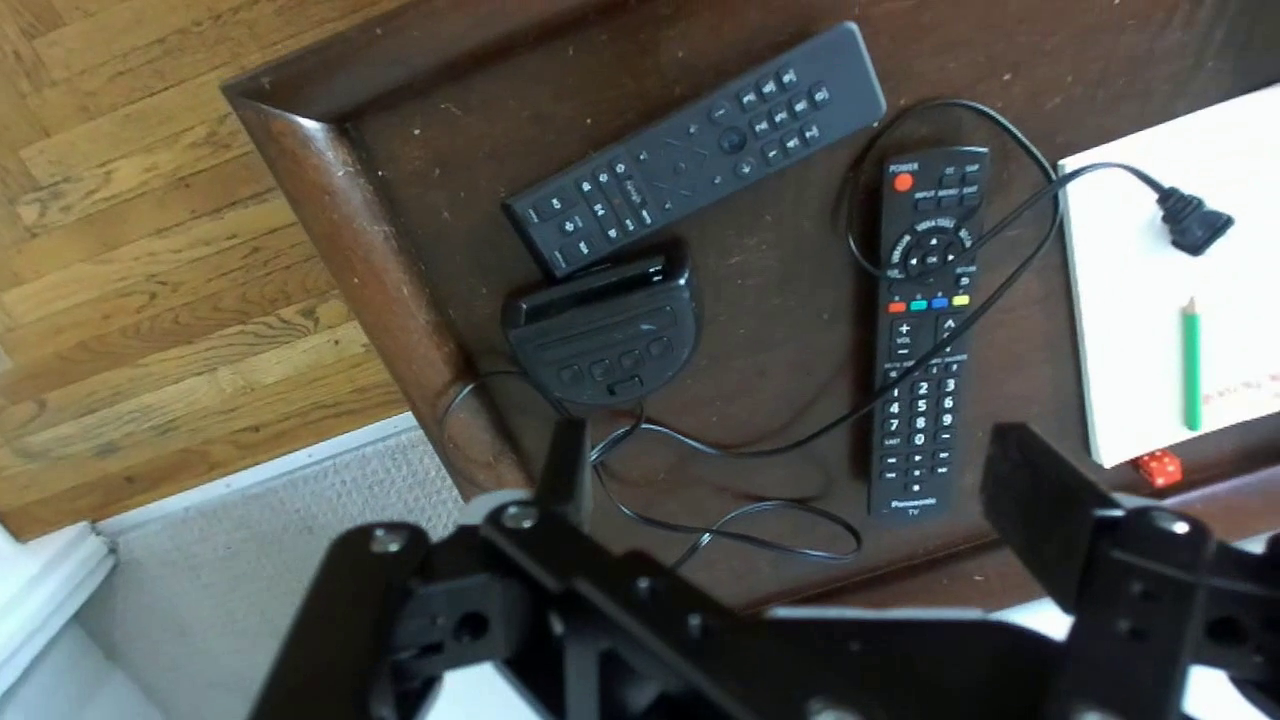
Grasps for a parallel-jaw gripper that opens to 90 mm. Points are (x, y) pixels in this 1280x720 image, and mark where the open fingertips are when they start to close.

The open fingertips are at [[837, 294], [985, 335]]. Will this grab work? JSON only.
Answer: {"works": true}

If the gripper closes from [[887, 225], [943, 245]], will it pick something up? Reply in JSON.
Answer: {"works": false, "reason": "too_narrow"}

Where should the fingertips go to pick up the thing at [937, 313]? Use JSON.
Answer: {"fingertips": [[840, 299], [979, 355]]}

